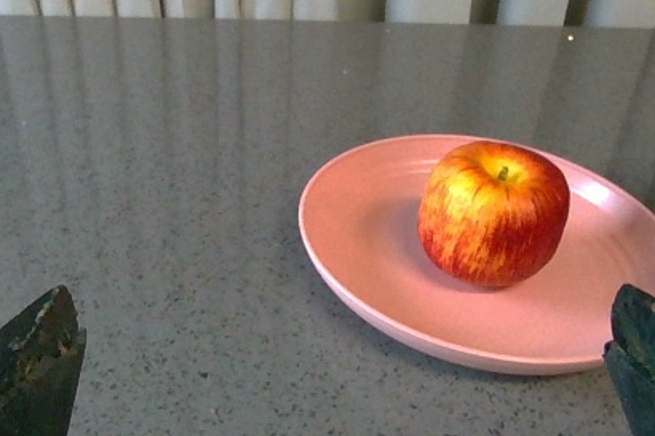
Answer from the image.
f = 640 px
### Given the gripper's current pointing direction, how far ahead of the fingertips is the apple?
~163mm

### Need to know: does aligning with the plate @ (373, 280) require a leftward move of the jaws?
no

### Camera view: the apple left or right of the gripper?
right

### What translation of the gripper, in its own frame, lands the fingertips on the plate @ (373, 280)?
right by 42mm, down by 150mm, forward by 179mm

